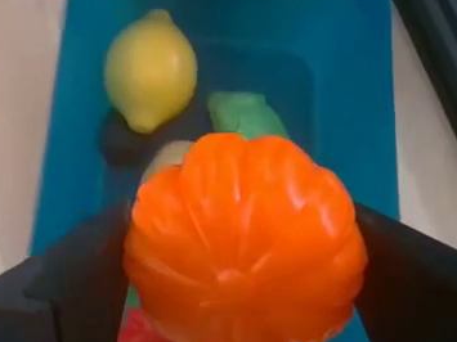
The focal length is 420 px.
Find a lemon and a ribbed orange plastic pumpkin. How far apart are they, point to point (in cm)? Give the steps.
Lemon: pixel (151, 70), depth: about 18.2 cm
Ribbed orange plastic pumpkin: pixel (245, 259), depth: about 7.5 cm
Gap in the image plane: about 6.2 cm
Depth gap = 18.2 - 7.5 = 10.7 cm
Distance = sqrt(gap in the image plane^2 + depth gap^2) = sqrt(6.2^2 + 10.7^2) = 12.4 cm
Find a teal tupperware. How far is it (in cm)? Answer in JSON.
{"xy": [279, 9], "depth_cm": 20.8}
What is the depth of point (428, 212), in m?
0.214
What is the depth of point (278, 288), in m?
0.076
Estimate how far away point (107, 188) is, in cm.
20.7
